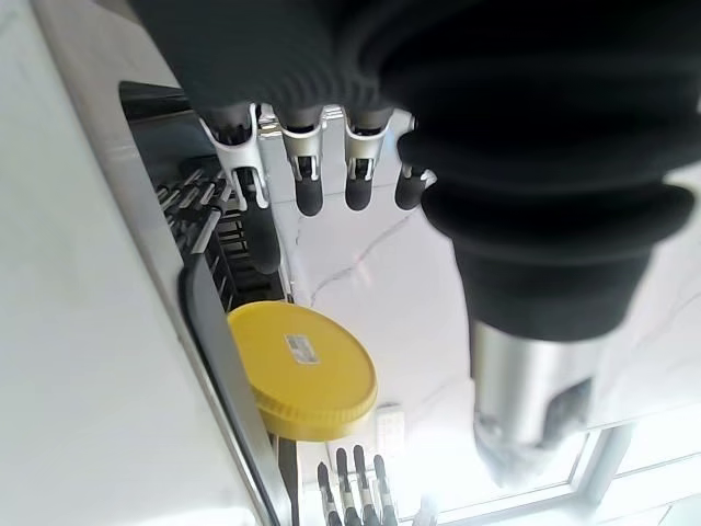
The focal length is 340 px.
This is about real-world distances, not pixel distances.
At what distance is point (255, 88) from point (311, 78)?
0.013m

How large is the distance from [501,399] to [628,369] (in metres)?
1.164

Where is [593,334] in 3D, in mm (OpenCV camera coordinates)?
(43, 10, 62)

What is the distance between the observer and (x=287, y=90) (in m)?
0.068

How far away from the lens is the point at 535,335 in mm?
63

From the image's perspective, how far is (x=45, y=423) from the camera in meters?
0.076

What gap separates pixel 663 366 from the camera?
969mm

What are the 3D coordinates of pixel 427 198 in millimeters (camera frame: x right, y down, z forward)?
(14, -16, 67)

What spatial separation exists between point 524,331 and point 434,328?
0.796 meters

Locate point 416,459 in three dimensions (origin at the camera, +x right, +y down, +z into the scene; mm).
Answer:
(190, 556, 1062)

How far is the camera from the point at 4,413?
0.067 meters

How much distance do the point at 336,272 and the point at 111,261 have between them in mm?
622

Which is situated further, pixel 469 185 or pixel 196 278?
pixel 196 278

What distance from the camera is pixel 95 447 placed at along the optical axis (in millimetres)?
89

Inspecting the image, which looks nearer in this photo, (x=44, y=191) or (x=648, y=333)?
(x=44, y=191)

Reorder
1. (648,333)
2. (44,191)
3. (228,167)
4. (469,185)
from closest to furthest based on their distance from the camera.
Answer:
(469,185) < (44,191) < (228,167) < (648,333)

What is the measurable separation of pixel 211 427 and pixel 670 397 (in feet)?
4.601

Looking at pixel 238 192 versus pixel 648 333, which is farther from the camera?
pixel 648 333

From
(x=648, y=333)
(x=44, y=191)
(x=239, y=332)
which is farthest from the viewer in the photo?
(x=648, y=333)

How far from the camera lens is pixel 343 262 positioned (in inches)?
28.08

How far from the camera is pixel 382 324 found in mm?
803

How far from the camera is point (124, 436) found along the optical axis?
0.327ft

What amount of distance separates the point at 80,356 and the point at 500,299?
10.0 cm
